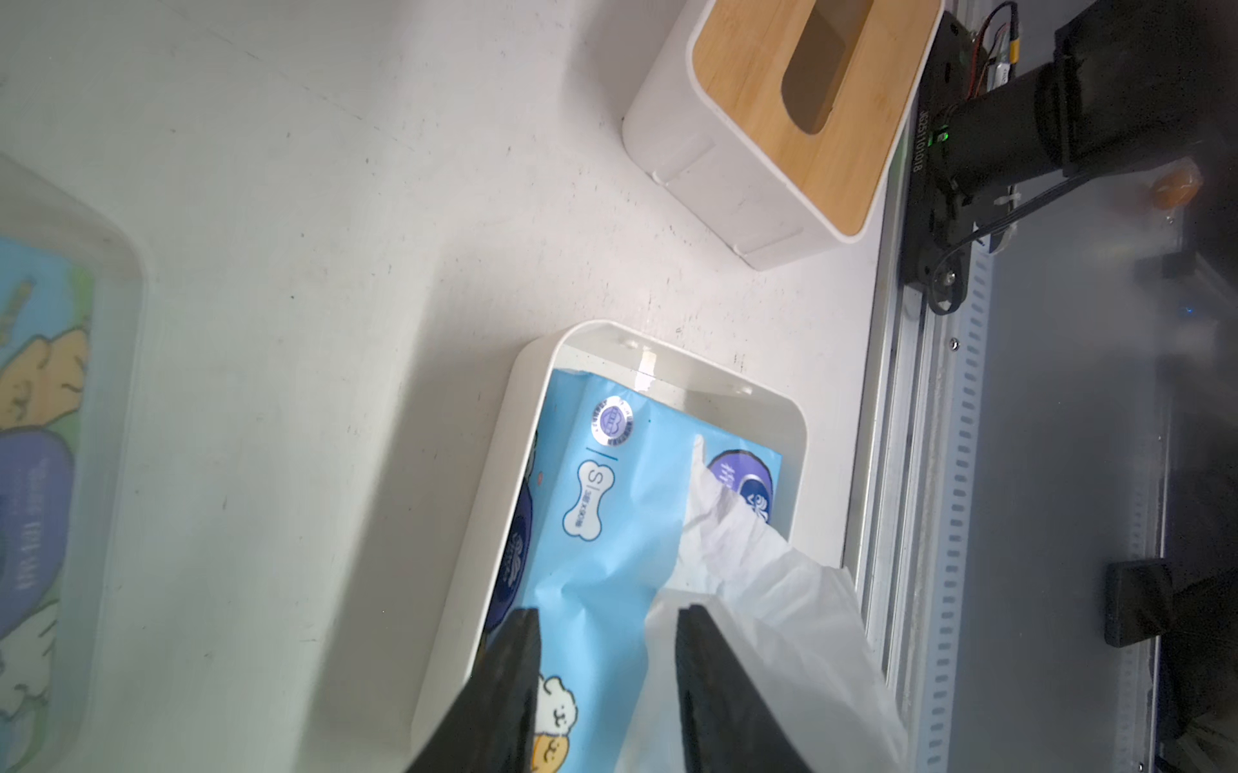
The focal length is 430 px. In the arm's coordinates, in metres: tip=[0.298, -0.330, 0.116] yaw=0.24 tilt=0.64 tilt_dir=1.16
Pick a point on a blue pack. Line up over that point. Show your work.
Blue pack: at (603, 509)
Going straight down, the gripper lands at: (555, 559)
Gap right in the picture: about 0.015 m
Gap up in the picture: about 0.013 m
Picture right, in the arm's axes = (cos(yaw), sin(yaw)) = (cos(0.24), sin(0.24)) = (0.971, 0.238)
Picture up, in the arm's axes = (-sin(yaw), cos(yaw)) = (-0.238, 0.971)
Move = gap right * picture right + gap up * picture up = 0.015 * (0.971, 0.238) + 0.013 * (-0.238, 0.971) = (0.011, 0.016) m
New position = tip + move = (0.298, -0.330) + (0.011, 0.016) = (0.309, -0.314) m
Length of the move = sqrt(0.011^2 + 0.016^2) = 0.019 m
Lined up before the move (within 0.02 m)? 0.019 < 0.02, so yes
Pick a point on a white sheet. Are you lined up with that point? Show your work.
White sheet: at (751, 568)
Going straight down, the gripper lands at: (555, 559)
Gap right in the picture: about 0.070 m
Gap up in the picture: about -0.011 m
Picture right, in the arm's axes = (cos(yaw), sin(yaw)) = (cos(0.24), sin(0.24)) = (0.971, 0.238)
Picture up, in the arm's axes = (-sin(yaw), cos(yaw)) = (-0.238, 0.971)
Move = gap right * picture right + gap up * picture up = 0.070 * (0.971, 0.238) + (-0.011) * (-0.238, 0.971) = (0.071, 0.006) m
New position = tip + move = (0.298, -0.330) + (0.071, 0.006) = (0.369, -0.324) m
Length of the move = sqrt(0.071^2 + 0.006^2) = 0.071 m
Lined up (within 0.02 m)? 0.071 >= 0.02, so no
